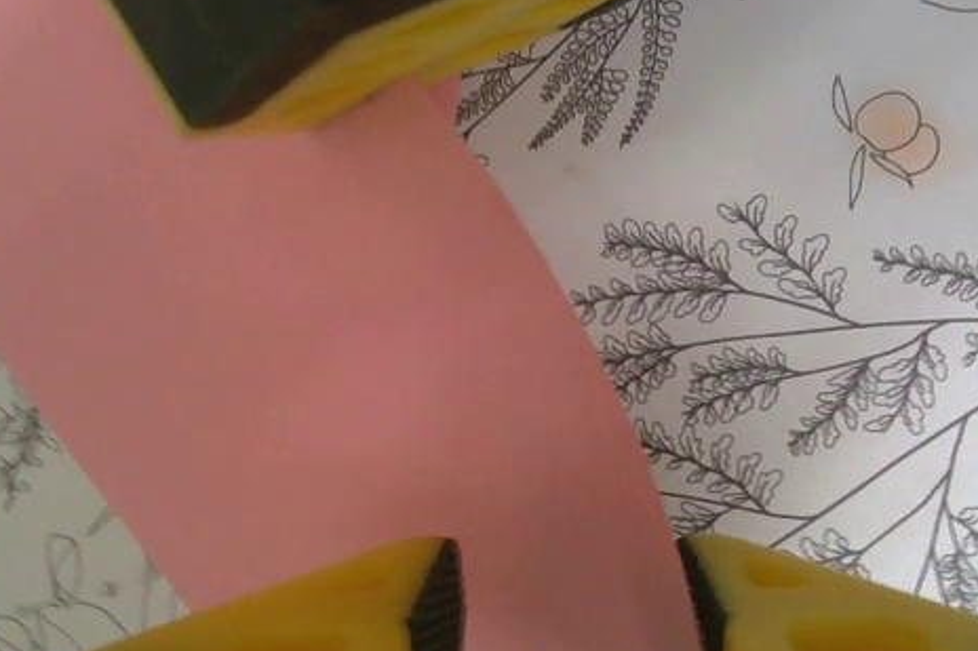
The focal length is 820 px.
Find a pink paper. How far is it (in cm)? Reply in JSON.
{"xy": [308, 352], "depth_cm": 12.7}
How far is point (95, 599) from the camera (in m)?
0.13
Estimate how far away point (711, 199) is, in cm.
12.5
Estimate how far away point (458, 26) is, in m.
0.07
